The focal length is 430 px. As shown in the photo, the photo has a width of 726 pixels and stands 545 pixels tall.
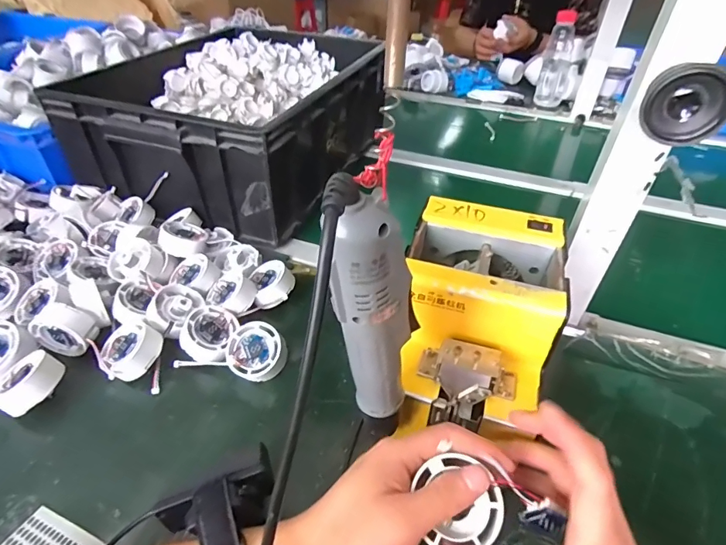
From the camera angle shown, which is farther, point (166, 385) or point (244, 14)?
point (244, 14)

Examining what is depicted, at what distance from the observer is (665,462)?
1.214 ft

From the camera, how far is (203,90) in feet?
2.389

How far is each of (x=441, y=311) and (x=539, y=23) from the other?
148.4cm

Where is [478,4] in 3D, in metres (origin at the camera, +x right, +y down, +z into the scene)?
(0.412, -0.955, 1.535)

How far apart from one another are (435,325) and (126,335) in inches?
12.13

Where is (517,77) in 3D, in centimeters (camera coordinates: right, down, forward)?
(40.9, -51.5, 114.1)

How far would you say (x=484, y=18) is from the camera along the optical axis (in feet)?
5.037

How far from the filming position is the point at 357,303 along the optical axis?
21.9 cm

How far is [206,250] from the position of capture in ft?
1.795

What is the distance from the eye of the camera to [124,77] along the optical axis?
711 mm

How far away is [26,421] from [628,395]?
1.842ft

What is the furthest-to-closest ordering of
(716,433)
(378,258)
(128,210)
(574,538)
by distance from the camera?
(128,210), (716,433), (574,538), (378,258)

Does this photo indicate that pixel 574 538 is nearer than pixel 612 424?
Yes

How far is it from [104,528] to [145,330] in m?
0.166

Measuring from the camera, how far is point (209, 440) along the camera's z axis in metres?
0.384

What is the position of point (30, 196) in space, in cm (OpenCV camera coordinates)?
(-47.9, -11.0, 62.2)

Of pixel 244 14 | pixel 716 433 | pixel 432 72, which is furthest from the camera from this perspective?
pixel 244 14

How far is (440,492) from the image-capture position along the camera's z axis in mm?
247

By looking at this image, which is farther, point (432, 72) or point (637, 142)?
point (432, 72)

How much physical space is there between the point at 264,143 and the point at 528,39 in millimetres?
1130

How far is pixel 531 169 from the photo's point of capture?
1.159 m

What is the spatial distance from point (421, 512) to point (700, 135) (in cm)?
31.2
